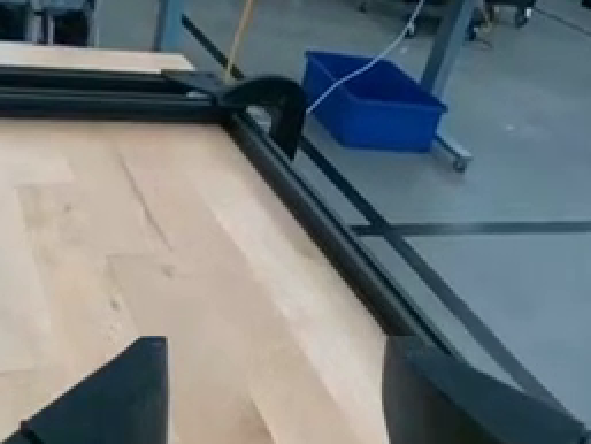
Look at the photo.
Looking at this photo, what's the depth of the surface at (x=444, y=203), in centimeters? 278.8 cm
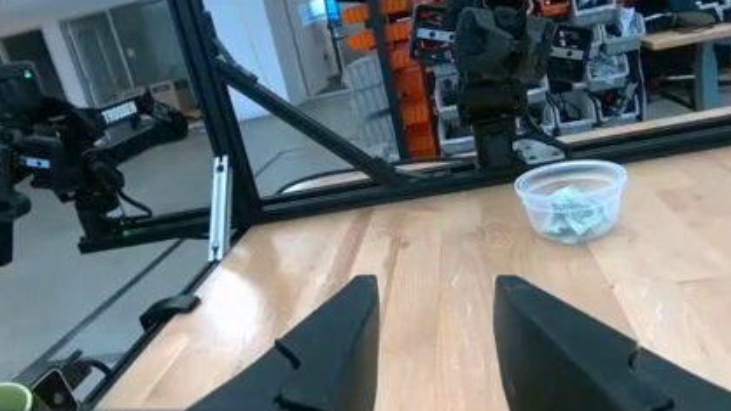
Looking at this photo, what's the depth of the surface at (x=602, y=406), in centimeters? 6.4 cm
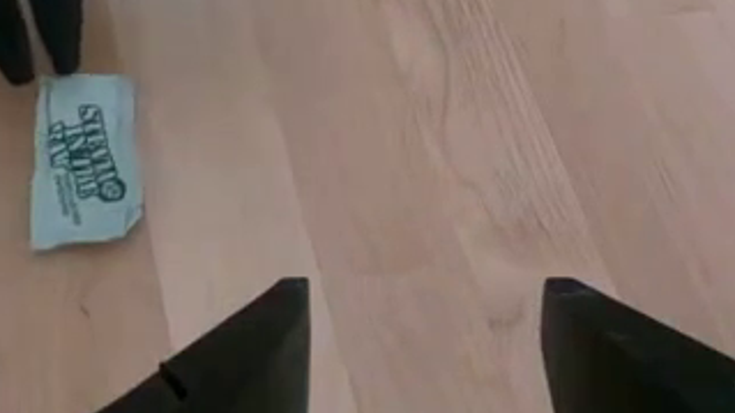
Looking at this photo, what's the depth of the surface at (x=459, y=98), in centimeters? 26.4 cm
